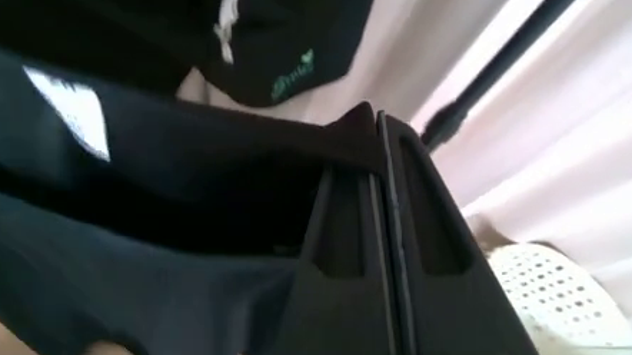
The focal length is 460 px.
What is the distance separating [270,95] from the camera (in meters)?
0.757

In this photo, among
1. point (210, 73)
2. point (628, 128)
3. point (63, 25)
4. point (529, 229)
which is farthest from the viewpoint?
point (529, 229)

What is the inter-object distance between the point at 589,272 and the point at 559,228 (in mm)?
190

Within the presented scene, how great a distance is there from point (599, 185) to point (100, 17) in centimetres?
87.3

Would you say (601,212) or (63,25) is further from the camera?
(601,212)

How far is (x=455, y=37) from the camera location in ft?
2.271

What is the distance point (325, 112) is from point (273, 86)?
0.947 feet

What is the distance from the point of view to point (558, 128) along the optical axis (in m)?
0.761

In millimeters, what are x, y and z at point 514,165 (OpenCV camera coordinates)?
(380, -24, 872)

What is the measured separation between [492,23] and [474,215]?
58.4 centimetres

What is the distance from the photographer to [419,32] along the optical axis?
762 millimetres

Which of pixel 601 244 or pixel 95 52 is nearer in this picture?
pixel 95 52

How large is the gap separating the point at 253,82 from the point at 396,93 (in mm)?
309

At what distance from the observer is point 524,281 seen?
4.194 feet

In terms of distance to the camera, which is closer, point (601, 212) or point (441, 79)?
point (441, 79)

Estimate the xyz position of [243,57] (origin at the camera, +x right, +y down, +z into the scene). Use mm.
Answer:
(-91, -154, 599)

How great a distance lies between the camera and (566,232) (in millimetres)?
1037

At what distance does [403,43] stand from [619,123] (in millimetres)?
374

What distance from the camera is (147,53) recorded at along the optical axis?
1.728 ft

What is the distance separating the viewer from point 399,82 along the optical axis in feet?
2.799

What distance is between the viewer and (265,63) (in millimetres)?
656

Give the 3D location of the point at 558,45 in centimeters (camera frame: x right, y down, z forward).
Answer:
(37.9, -20.6, 69.7)

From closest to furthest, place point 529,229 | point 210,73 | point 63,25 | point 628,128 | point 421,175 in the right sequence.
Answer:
point 421,175 < point 63,25 < point 210,73 < point 628,128 < point 529,229
